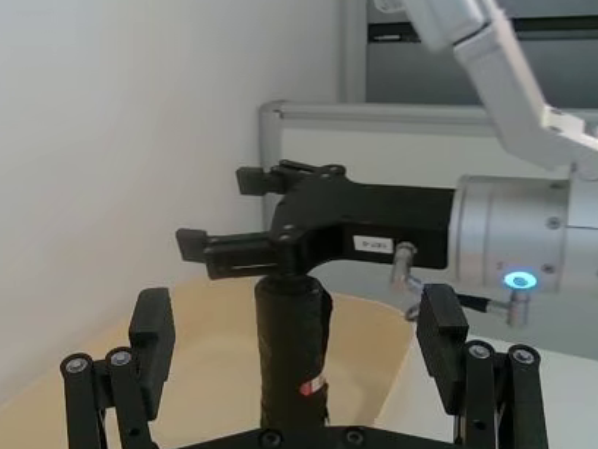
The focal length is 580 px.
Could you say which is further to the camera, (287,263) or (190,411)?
(190,411)

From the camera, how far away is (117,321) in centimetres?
60.8

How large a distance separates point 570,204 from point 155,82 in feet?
1.52

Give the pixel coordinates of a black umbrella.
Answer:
[296, 344]

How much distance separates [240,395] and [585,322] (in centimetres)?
48.4

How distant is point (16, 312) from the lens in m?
0.48

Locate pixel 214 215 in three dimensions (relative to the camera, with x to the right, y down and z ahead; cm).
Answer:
(-11.2, -1.1, 76.1)

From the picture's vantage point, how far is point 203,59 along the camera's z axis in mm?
680

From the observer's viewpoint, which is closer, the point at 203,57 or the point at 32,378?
the point at 32,378

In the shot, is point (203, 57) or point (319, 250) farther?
point (203, 57)

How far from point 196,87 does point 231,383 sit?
1.120ft

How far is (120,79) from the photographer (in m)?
0.56

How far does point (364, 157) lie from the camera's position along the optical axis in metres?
0.82

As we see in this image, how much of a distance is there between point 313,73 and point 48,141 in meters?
0.60

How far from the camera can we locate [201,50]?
671mm

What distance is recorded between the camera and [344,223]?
296 millimetres

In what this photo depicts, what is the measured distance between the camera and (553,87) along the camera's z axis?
3.254 ft

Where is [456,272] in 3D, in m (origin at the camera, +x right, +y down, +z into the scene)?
(0.077, 0.024, 0.285)
